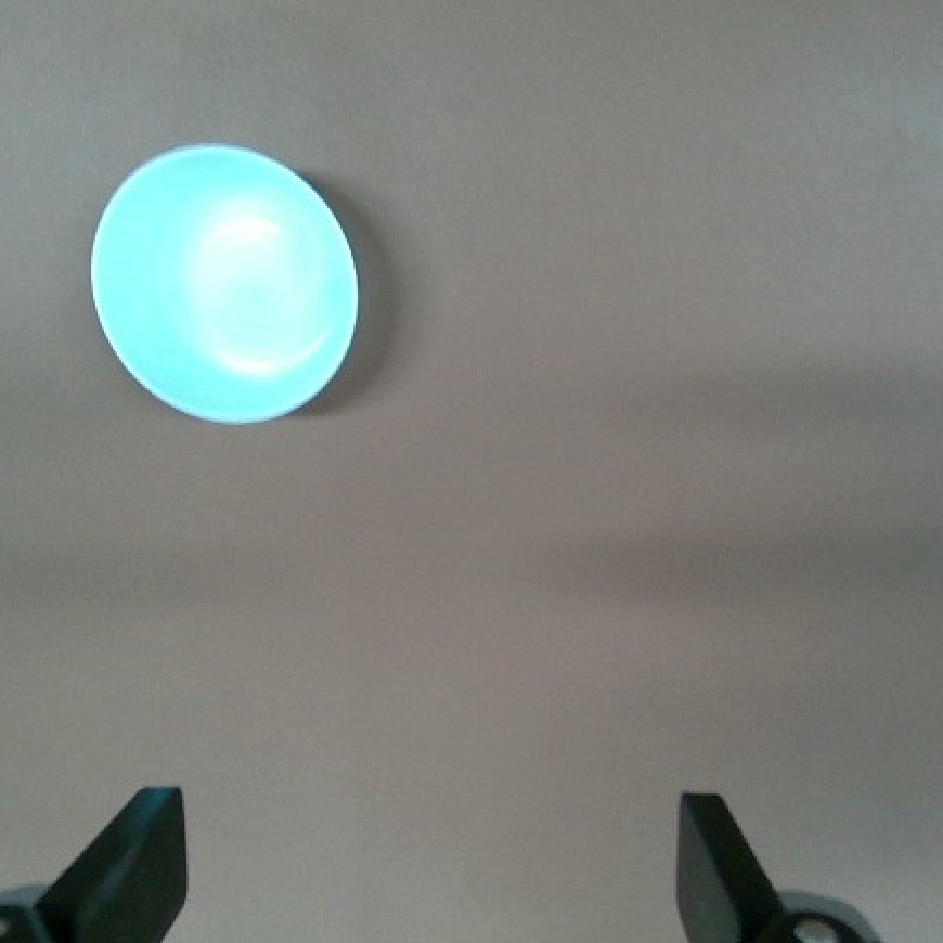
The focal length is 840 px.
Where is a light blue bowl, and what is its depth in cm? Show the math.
Pixel: (222, 265)
Endpoints: (224, 146), (224, 421)
Size in pixels = 421 - 146 = 275 px
Physical size ≈ 12.1 cm
Depth = focal length · physical size / size in pixels = 840 · 12.1 / 275 = 37.0 cm
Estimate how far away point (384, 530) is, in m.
0.45
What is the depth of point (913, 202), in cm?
39.9
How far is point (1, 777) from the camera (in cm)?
50.4
